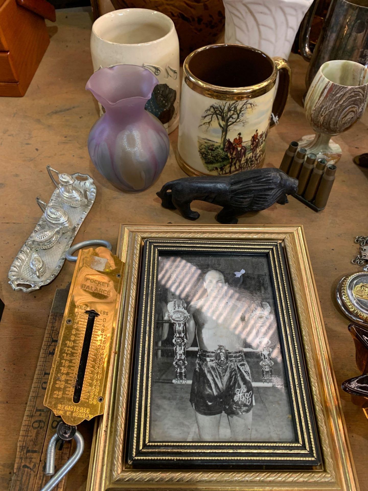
Tell me how far into the scene the framed black and white photograph near (x=219, y=359) sits, measured from the camera. Answer in cm. Format: JSON
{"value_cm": 49.4}

The purple iridescent glass vase — depth in cm? Format: JSON
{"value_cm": 57.3}

Which is at less depth: the point at (x=67, y=414) or the carved wooden lion figurine? Format: JSON
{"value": "point at (x=67, y=414)"}

Out of the point at (x=247, y=406) and the gold rimmed mug near (x=228, y=108), which is closer in? Format: JSON
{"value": "point at (x=247, y=406)"}

